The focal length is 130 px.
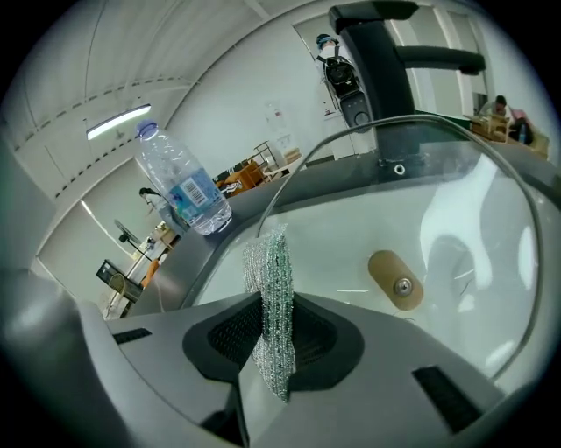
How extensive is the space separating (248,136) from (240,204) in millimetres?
2777

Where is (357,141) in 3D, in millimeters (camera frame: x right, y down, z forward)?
(1127, -1212, 1485)

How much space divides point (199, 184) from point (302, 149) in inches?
101.21

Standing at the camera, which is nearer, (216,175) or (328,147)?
(328,147)

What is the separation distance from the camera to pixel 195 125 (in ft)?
7.498

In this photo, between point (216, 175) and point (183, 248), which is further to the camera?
point (216, 175)

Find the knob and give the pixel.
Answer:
(394, 280)

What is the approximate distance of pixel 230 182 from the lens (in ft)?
8.694

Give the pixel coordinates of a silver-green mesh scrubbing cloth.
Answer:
(273, 271)

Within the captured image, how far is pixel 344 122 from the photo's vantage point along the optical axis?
1.361 meters

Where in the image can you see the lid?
(456,201)

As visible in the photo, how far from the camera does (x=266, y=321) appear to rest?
0.284 ft

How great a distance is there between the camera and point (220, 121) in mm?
2159

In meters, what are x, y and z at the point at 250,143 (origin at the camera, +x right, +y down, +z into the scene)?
(-0.536, -1.712, 2.402)

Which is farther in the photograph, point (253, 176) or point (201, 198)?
point (253, 176)

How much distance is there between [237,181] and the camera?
8.082ft

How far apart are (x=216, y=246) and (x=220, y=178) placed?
3514 mm

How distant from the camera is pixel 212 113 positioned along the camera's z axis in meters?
2.051

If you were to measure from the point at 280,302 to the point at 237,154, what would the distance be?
10.405ft

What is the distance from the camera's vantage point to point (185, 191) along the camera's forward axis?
147 millimetres
